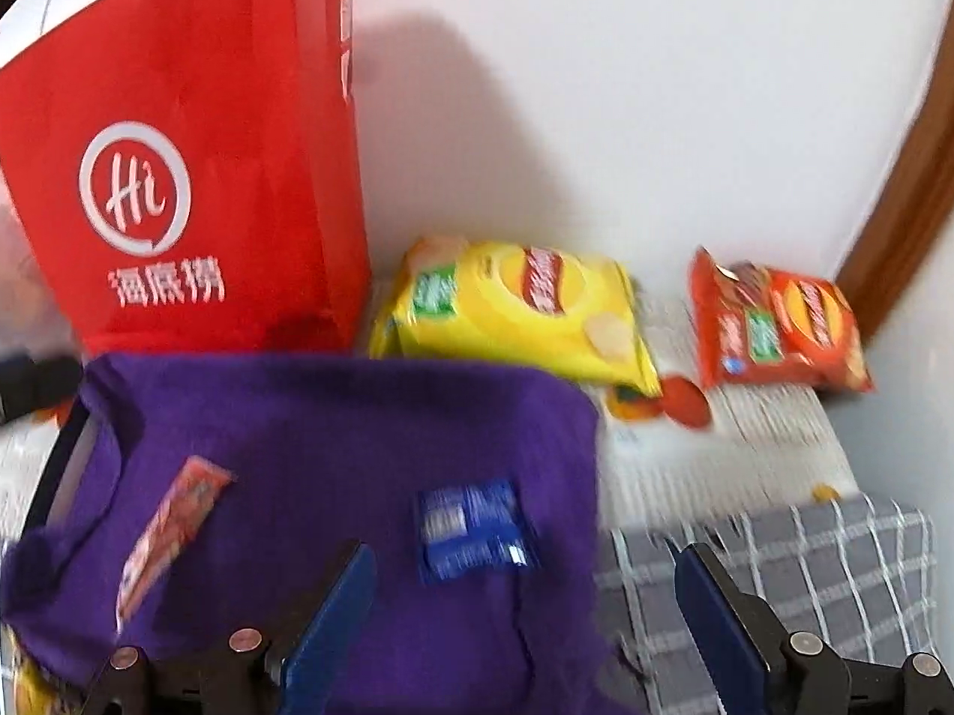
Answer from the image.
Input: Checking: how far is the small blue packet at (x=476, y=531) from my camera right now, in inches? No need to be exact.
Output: around 9 inches
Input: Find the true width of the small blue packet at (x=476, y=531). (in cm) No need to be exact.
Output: around 5 centimeters
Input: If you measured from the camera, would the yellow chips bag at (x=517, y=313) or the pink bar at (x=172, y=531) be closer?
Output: the pink bar
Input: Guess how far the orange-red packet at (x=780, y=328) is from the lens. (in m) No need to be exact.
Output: around 0.33 meters
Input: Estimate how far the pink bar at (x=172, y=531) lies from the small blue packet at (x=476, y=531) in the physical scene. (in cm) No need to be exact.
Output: around 16 centimeters
